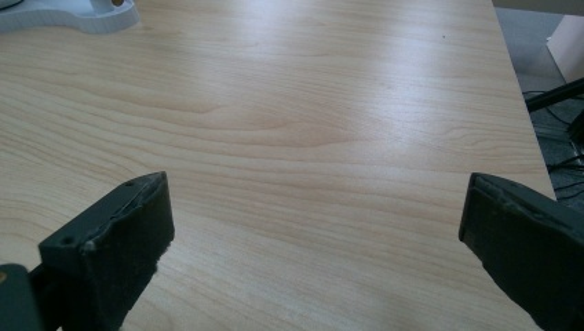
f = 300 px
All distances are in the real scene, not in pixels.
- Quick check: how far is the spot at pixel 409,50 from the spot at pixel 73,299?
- About 0.285 meters apart.
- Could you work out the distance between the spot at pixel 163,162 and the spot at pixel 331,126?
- Straight line: 0.104 meters.
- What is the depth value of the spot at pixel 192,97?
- Depth: 0.216 meters.
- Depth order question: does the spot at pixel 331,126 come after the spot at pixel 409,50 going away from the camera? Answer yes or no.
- No
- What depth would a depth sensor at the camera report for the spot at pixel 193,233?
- The depth is 0.139 meters.
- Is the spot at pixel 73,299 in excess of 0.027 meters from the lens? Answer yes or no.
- Yes
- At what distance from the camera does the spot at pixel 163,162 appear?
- 0.171 meters.
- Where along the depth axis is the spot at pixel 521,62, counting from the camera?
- About 1.562 meters from the camera.
